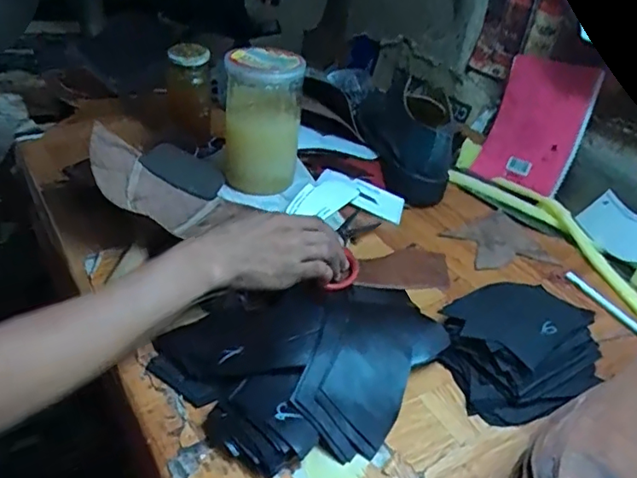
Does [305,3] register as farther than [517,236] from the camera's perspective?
Yes

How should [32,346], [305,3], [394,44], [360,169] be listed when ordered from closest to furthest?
[32,346]
[360,169]
[394,44]
[305,3]

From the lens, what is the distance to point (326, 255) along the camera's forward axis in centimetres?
57.6

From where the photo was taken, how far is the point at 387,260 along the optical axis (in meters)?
0.680

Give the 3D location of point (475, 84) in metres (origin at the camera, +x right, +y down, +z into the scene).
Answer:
(0.269, -0.266, 0.984)

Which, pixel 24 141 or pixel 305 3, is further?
pixel 305 3

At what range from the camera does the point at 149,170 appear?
0.700 meters

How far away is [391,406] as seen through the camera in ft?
1.613

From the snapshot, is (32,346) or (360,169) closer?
(32,346)

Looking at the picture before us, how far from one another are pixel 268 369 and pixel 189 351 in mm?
84

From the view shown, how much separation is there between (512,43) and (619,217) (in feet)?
1.130

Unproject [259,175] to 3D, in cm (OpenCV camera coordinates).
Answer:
(-7.8, -8.4, 75.8)

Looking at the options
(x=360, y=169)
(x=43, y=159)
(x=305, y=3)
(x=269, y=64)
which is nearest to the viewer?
(x=269, y=64)

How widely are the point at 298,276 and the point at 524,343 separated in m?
0.220

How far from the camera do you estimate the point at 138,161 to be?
0.692 metres

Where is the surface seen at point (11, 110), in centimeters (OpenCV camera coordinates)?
(-54.3, -22.7, 101.2)

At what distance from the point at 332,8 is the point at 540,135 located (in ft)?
2.255

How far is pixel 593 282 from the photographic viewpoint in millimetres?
694

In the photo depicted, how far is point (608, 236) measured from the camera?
76.0 cm

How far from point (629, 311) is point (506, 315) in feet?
0.633

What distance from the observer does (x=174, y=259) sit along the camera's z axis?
1.707 ft

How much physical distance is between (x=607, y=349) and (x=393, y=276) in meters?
0.233

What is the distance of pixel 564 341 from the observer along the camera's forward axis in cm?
54.4
